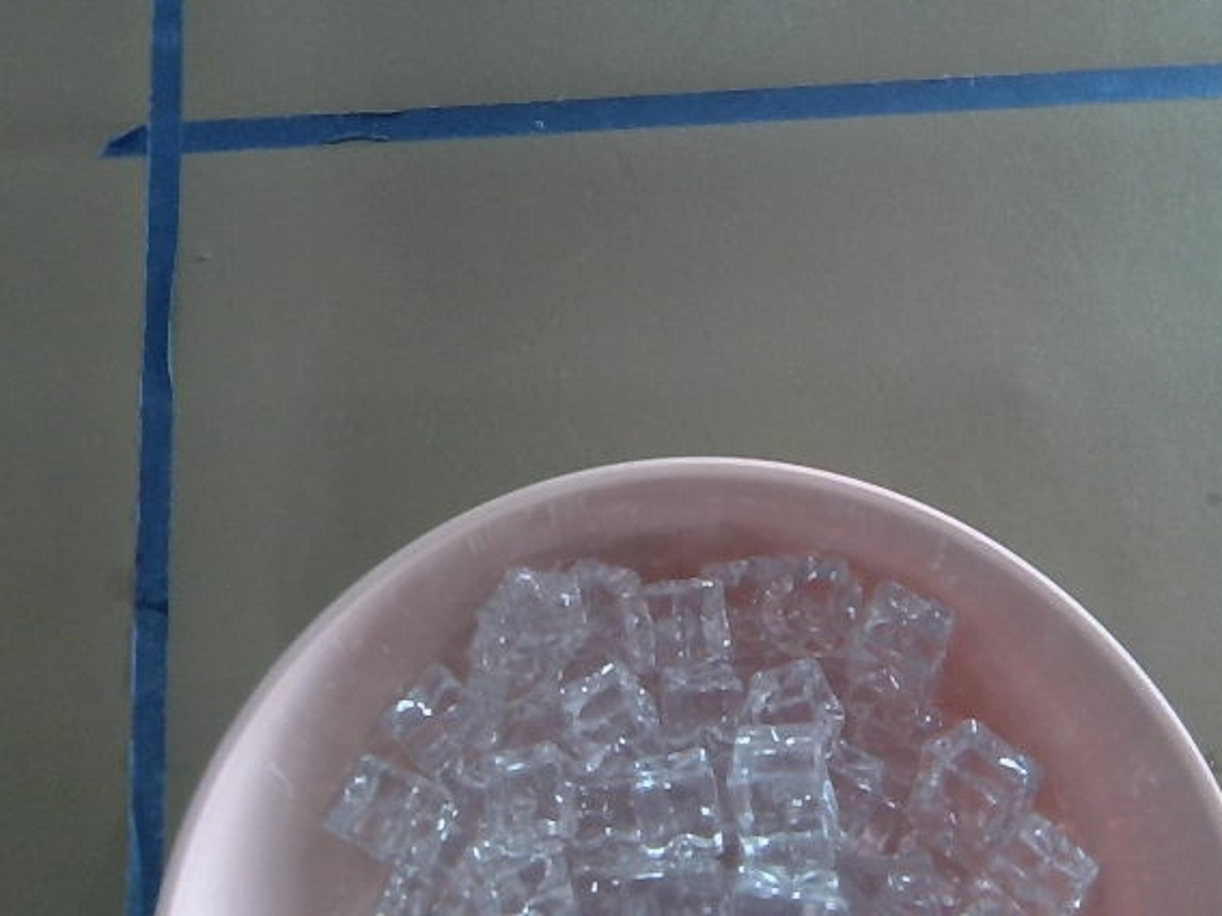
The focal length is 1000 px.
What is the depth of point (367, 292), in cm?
29.7
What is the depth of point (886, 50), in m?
0.300
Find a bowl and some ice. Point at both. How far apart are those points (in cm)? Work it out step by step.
Bowl: at (1035, 667), depth ≈ 20.8 cm
Ice: at (977, 785), depth ≈ 23.6 cm
Gap across the image ≈ 3.6 cm
Depth gap = 23.6 - 20.8 = 2.8 cm
Straight-line distance = sqrt(gap across the image^2 + depth gap^2) = sqrt(3.6^2 + 2.8^2) = 4.6 cm
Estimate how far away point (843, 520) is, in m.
0.202
